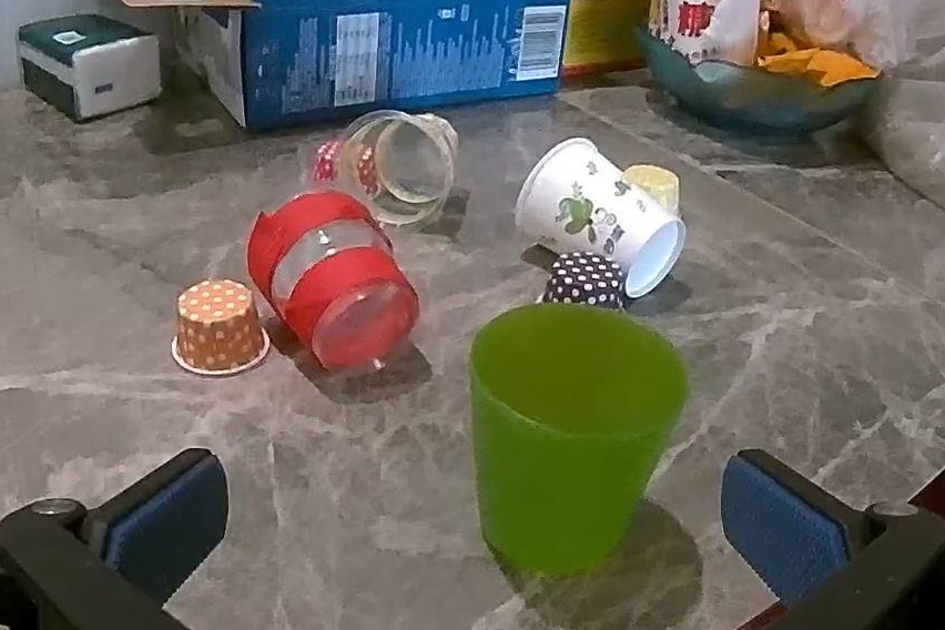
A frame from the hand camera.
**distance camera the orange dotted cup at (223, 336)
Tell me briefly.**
It's about 37.9 centimeters away.

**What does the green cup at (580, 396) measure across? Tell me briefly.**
I'd estimate 6.4 centimeters.

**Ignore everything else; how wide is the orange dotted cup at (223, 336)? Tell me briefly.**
4.2 centimeters

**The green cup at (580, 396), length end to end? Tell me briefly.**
About 10.0 centimeters, I think.

